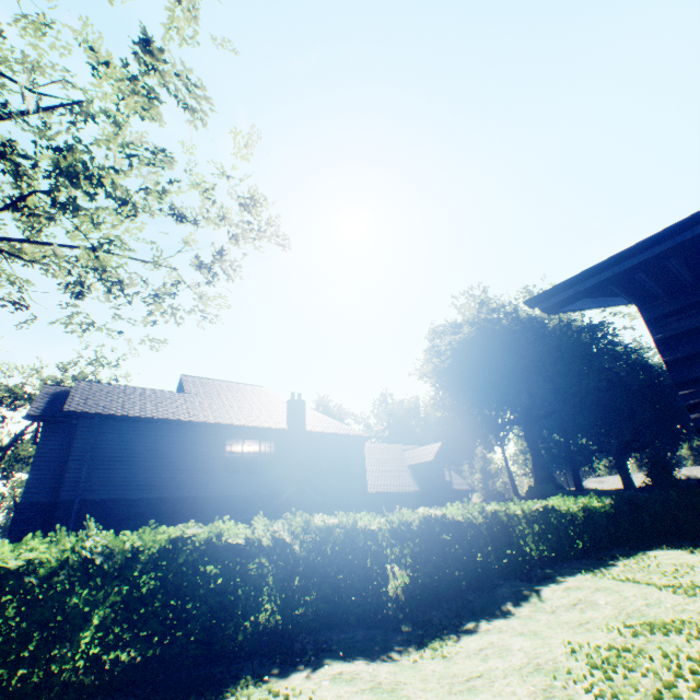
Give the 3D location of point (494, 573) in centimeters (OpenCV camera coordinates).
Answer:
(494, 762, 1192)

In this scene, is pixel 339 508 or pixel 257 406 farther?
pixel 257 406

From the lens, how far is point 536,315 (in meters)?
48.6

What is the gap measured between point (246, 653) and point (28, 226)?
993cm

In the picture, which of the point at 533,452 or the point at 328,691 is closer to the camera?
the point at 328,691

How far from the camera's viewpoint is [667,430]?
5584 cm

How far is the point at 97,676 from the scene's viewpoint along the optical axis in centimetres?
589

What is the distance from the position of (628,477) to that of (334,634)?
6517 centimetres

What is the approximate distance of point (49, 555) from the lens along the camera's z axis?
19.7ft

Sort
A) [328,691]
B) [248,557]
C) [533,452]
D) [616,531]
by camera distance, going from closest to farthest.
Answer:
1. [328,691]
2. [248,557]
3. [616,531]
4. [533,452]

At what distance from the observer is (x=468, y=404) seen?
52906 mm

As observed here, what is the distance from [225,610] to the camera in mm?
7102

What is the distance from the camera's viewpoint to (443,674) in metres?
5.94

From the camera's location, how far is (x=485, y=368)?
46.2m

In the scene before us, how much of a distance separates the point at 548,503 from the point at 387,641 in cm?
1077

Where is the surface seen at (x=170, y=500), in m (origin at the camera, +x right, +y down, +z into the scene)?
(-8.04, 6.72, 15.64)

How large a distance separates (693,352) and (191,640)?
885 cm

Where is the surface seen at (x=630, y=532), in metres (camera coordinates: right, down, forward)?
(14.84, 9.63, 18.52)

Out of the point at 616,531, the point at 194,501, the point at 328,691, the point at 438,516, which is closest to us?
the point at 328,691

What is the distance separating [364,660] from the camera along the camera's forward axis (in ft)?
21.4

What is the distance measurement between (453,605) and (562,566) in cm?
669

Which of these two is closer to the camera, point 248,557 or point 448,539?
point 248,557

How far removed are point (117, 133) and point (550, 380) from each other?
4611 cm
